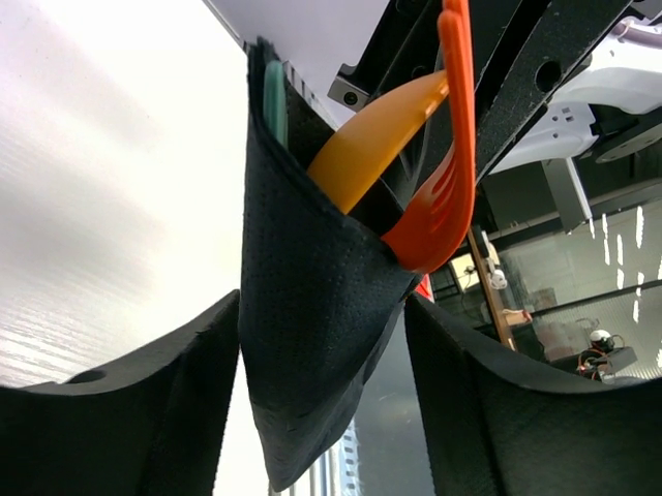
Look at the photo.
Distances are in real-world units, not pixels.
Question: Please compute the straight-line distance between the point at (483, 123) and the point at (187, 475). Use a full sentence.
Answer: distance from the point at (483, 123) to the point at (187, 475) is roughly 123mm

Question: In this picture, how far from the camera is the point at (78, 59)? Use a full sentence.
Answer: The estimated depth of the point at (78, 59) from the camera is 288mm.

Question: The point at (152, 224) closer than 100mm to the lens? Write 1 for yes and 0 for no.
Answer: 0

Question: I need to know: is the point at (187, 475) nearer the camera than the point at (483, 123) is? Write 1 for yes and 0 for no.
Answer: 1

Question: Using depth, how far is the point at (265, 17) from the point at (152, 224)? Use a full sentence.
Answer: From the point at (265, 17) to the point at (152, 224) it is 457mm.

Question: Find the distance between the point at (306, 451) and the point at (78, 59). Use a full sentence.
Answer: The point at (306, 451) and the point at (78, 59) sit about 306mm from each other.

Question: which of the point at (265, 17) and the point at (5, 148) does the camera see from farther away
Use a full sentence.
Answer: Given the point at (265, 17) and the point at (5, 148), the farther one from the lens is the point at (265, 17).

